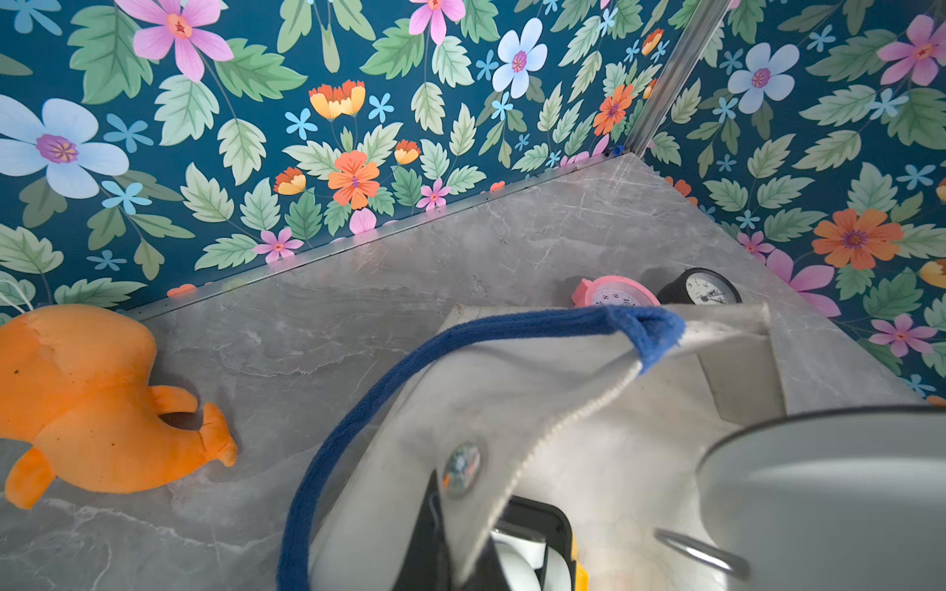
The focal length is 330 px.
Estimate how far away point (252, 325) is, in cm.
40.8
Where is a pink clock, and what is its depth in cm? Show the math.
Position in the image: (616, 290)
Edges: (574, 291), (648, 290)
Size in the image = √((648 - 574)² + (291 - 290)²) = 74 px
Real size ≈ 10.0 cm
Depth = focal length × real size / size in the image = 330 × 10.0 / 74 = 44.6 cm
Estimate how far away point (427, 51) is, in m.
0.39
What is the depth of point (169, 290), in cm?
43.2
